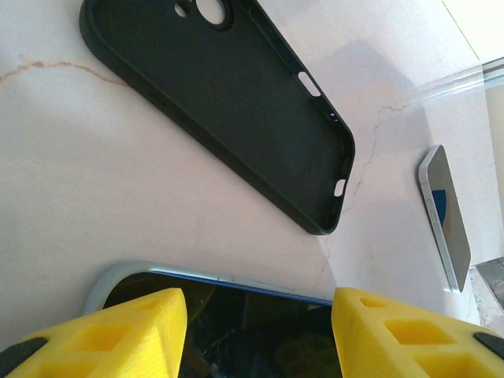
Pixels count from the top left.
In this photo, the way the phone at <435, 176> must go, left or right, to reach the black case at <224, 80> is left.
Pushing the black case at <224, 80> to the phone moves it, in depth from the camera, farther
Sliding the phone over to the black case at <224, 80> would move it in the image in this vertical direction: up.
